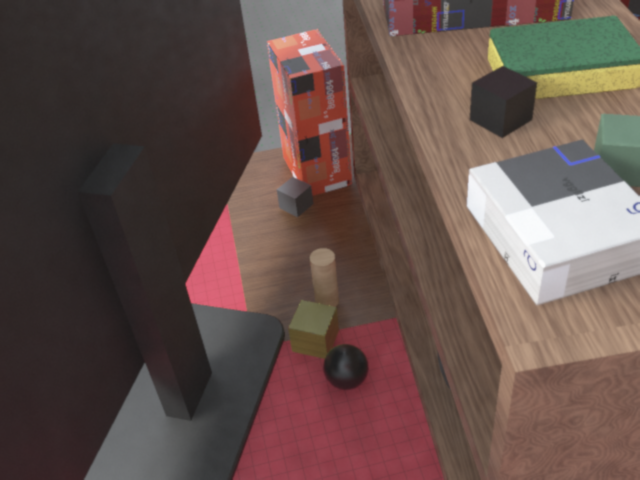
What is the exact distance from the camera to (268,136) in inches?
104.03

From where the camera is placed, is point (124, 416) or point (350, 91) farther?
point (350, 91)

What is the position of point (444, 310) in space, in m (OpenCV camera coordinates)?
(0.095, 0.054, 0.580)

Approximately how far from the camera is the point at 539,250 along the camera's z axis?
1.279ft

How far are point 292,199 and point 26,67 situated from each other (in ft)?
1.51

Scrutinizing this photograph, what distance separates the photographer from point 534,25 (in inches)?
22.19

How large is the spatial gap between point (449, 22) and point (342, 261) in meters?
0.31

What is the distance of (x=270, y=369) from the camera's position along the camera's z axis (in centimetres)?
72.9

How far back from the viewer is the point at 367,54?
2.665 ft

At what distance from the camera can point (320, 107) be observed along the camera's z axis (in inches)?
33.19

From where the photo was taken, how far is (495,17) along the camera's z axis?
0.61 m

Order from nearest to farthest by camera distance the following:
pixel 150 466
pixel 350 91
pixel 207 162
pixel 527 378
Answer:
pixel 527 378
pixel 150 466
pixel 207 162
pixel 350 91

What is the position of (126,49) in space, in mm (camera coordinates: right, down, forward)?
(-142, -140, 555)

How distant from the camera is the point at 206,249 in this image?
34.28 inches

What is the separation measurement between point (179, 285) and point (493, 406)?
273 millimetres

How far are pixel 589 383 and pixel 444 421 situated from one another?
0.944 ft

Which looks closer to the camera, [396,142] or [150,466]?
[150,466]
